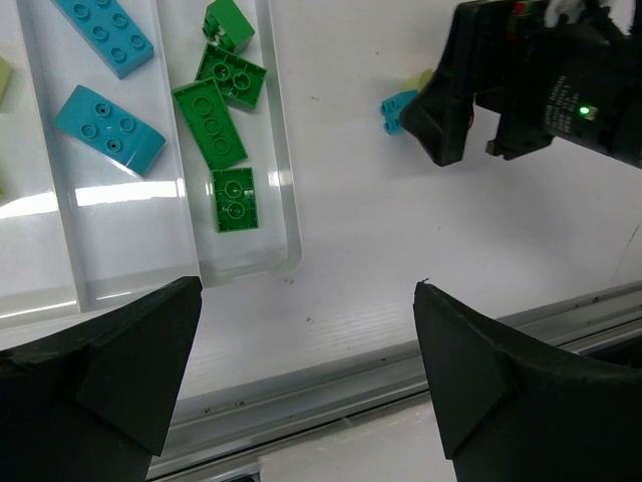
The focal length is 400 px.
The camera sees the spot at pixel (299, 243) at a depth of 346 mm.
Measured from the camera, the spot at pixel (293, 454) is 356 mm away.
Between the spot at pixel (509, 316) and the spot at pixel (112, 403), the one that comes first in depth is the spot at pixel (112, 403).
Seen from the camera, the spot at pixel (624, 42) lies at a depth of 216 mm.
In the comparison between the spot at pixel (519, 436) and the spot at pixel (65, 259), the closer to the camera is the spot at pixel (519, 436).
